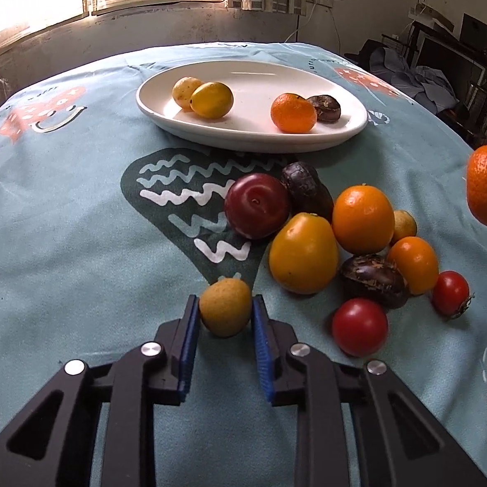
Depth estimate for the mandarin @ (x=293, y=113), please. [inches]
Looks like 7.9in.

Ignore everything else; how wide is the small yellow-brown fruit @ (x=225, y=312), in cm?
Just about 2.4cm.

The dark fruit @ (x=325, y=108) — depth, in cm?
The camera is 23.2cm from the dark fruit @ (x=325, y=108).

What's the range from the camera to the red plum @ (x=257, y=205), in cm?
13.6cm from the camera.

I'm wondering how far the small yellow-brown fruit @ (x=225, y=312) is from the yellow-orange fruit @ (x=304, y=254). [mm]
They're about 45mm apart.

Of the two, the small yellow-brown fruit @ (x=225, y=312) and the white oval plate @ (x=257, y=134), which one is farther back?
The farther one is the white oval plate.

